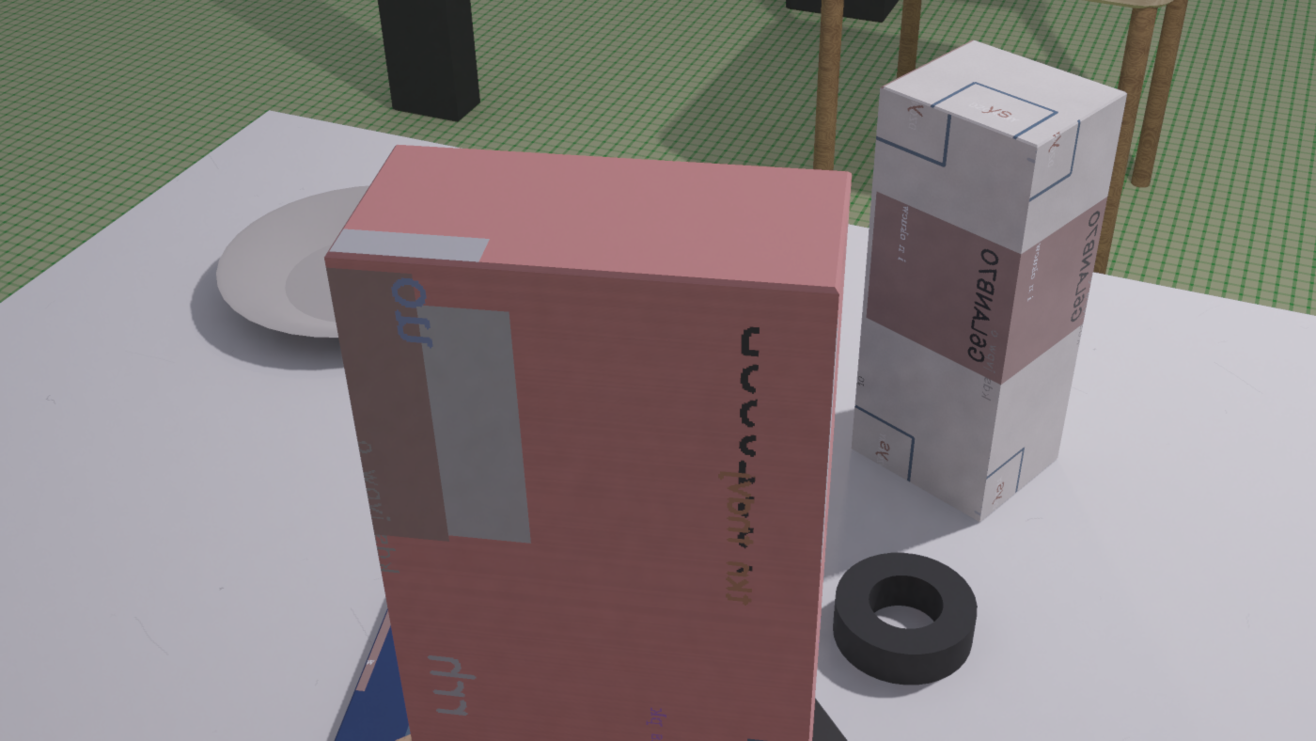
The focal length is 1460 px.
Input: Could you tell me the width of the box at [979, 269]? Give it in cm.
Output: 10.3 centimeters
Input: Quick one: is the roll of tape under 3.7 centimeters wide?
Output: no
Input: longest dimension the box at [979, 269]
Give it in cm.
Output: 21.2 centimeters
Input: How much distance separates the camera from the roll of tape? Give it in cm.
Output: 61.1 centimeters
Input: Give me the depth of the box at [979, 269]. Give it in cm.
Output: 62.7 centimeters
